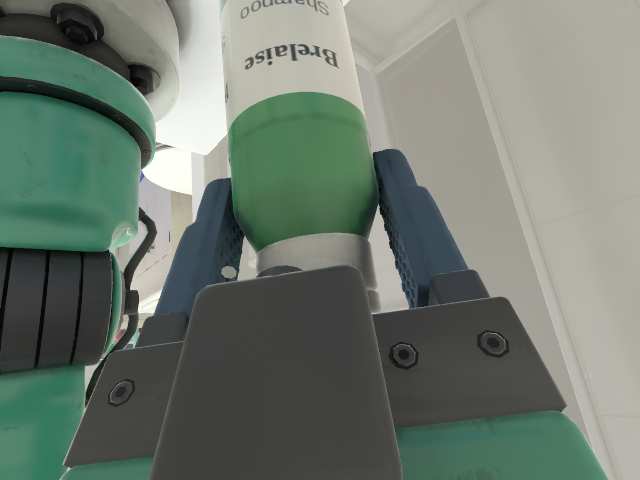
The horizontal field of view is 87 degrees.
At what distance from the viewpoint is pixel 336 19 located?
0.118 metres

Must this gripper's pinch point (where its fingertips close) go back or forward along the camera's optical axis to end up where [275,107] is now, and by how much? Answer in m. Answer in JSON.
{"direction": "back", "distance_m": 0.027}

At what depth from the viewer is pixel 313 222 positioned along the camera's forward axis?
9.4 centimetres

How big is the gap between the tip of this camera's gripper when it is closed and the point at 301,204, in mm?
35

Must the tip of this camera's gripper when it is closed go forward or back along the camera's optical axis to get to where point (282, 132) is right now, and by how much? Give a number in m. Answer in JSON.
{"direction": "back", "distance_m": 0.030}

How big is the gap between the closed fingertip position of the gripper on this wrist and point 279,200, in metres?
0.034

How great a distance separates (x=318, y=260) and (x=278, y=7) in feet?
0.275

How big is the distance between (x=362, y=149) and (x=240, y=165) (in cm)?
3.8

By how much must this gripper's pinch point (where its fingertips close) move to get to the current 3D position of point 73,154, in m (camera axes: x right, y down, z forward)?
(-0.124, -0.024, 0.049)

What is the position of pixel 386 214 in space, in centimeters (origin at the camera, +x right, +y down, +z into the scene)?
(2.0, -0.8, 10.2)

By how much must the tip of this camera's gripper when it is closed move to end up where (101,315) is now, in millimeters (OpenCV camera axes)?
(-107, 60, 47)

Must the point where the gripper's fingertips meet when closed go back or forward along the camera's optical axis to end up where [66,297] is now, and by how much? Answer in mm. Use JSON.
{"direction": "forward", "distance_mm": 38}

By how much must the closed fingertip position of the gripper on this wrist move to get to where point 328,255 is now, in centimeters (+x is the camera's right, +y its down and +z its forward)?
(0.8, 2.5, -3.4)

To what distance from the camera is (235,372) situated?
0.129ft

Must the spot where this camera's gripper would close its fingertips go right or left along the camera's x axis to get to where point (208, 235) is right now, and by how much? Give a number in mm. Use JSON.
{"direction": "left", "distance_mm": 28}

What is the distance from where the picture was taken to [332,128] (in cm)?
9.9

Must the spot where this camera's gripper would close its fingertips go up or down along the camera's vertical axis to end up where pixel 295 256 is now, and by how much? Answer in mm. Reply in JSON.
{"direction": "down", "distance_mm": 25}

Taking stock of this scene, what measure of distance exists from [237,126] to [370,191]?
0.046 meters

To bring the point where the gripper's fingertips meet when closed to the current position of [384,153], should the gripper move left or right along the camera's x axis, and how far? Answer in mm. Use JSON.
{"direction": "right", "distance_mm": 27}

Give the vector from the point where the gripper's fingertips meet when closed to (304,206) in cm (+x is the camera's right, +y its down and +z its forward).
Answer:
(0.1, 1.2, -3.3)
